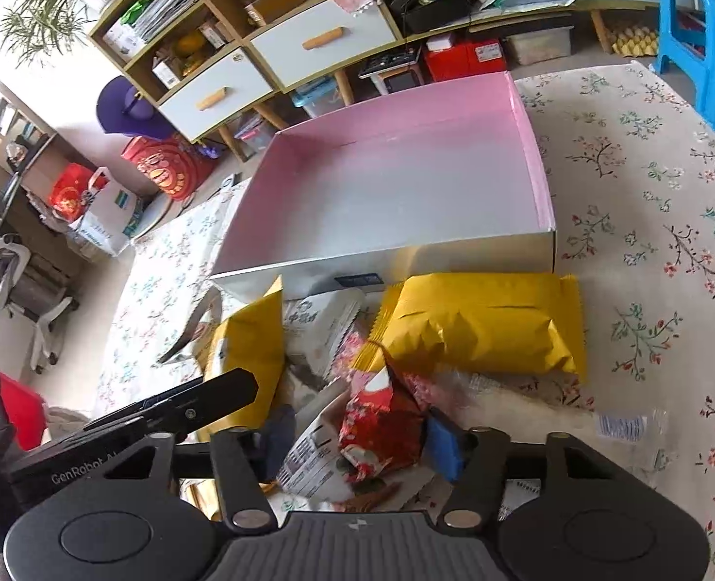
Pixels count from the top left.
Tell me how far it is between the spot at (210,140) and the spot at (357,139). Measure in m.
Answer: About 1.089 m apart.
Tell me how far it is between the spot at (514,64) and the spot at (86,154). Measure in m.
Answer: About 1.910 m apart.
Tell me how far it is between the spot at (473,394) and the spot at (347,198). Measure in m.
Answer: About 0.220 m apart.
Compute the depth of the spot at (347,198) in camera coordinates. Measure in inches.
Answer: Looks like 12.8 in.
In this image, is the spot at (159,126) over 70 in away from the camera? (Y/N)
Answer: N
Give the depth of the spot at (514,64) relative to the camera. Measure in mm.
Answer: 869 mm or so.
